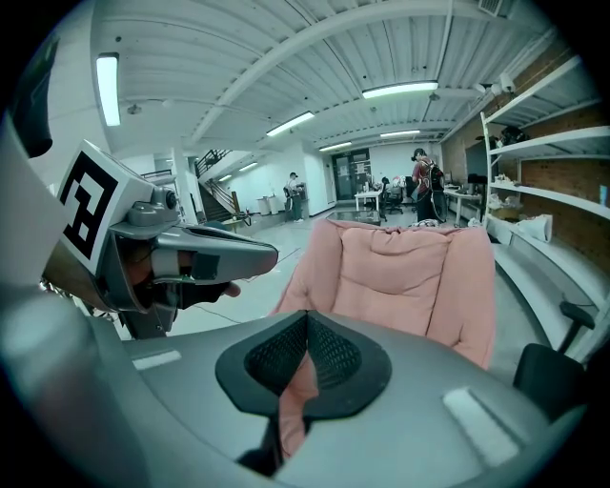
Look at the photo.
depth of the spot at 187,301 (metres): 0.11
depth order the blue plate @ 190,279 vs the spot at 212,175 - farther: can't see any blue plate
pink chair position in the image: 400,276
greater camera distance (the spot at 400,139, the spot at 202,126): spot at 400,139
